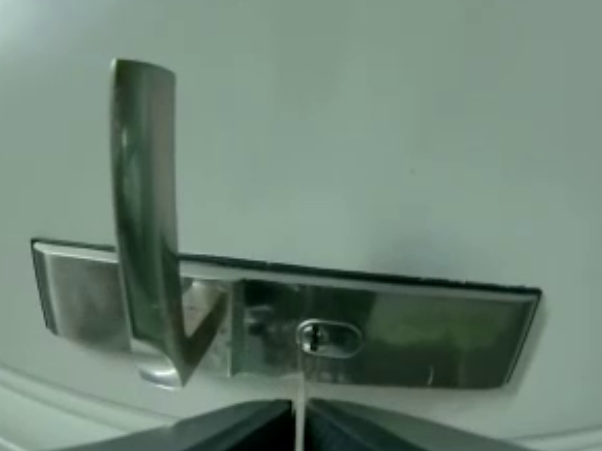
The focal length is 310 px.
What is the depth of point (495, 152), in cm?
14.5
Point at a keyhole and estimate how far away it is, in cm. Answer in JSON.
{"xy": [327, 338], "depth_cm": 16.9}
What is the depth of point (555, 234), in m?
0.15
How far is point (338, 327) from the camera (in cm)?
16.7
